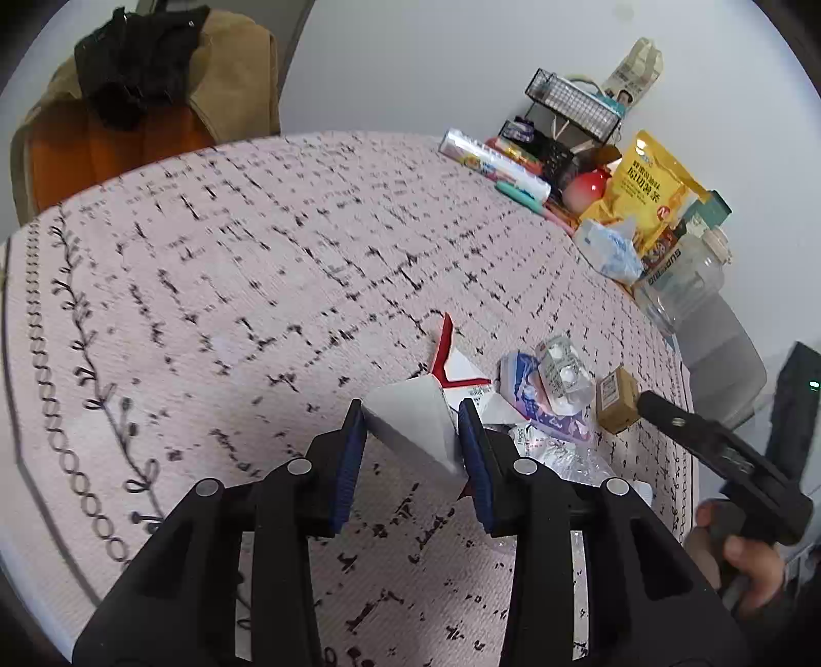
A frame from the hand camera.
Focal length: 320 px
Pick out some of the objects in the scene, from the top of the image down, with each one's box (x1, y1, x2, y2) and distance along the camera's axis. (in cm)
black wire basket: [525, 69, 621, 143], 57.1 cm
yellow snack bag: [580, 130, 710, 258], 47.6 cm
purple plastic package: [500, 351, 593, 445], 18.1 cm
small brown cardboard box: [596, 366, 639, 435], 20.7 cm

